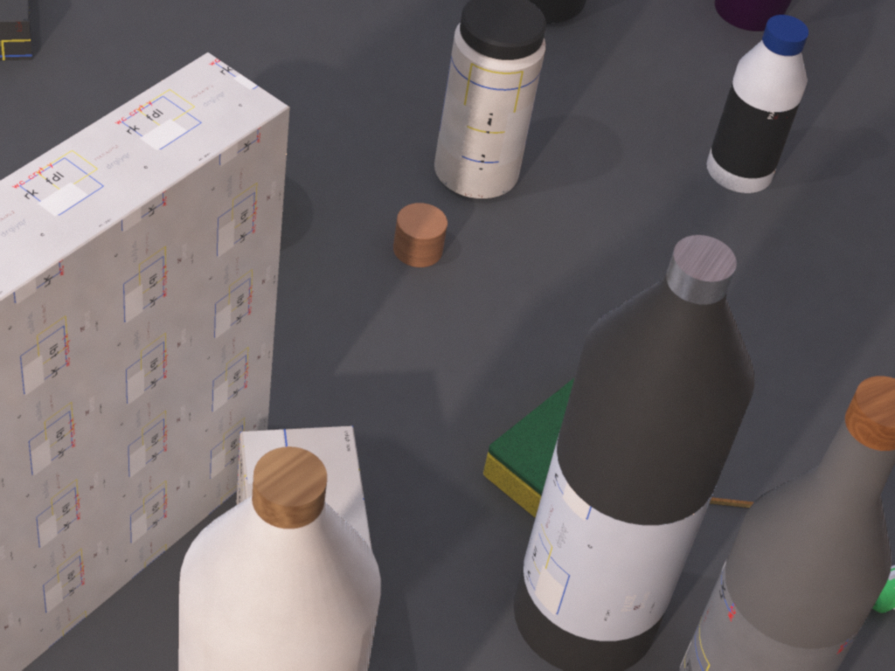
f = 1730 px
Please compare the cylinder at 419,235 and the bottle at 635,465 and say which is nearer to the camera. The bottle
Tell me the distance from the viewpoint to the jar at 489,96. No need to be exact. 118 cm
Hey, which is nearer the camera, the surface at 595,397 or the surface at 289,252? The surface at 595,397
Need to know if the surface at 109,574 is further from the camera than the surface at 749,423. No
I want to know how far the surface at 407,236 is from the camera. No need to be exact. 119 cm
